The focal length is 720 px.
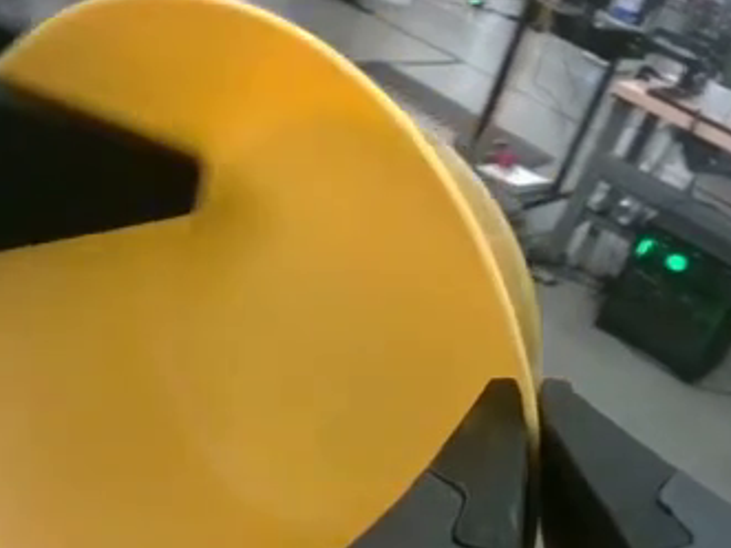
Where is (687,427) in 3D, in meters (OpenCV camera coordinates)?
(1.140, 0.544, 2.413)

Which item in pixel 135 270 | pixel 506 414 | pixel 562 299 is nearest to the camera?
pixel 506 414

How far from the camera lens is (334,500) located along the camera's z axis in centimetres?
14.7

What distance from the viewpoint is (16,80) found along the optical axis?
0.435 ft

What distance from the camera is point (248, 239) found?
14.9 centimetres

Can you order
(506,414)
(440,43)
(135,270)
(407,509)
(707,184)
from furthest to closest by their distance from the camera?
(440,43) > (707,184) > (135,270) > (506,414) > (407,509)

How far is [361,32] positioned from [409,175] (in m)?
5.22

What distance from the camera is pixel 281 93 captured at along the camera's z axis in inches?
5.04

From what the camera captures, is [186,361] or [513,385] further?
[186,361]

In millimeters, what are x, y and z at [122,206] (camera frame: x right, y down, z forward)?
(-45, -13, 141)

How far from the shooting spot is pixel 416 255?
0.13m

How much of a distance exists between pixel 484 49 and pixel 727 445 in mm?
3695

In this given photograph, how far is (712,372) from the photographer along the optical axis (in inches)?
108.13

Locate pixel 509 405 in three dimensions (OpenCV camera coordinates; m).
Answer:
(0.019, 0.017, 0.094)

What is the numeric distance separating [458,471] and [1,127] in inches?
3.82

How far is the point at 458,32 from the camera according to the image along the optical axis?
546.9cm

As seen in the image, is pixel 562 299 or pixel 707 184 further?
pixel 707 184

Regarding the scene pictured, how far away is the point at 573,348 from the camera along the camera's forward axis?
2.65m

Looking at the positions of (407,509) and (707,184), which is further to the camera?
(707,184)

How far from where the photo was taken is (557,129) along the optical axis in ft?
13.22

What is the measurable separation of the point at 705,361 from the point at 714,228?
1.778 ft

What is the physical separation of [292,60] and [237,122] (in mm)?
23
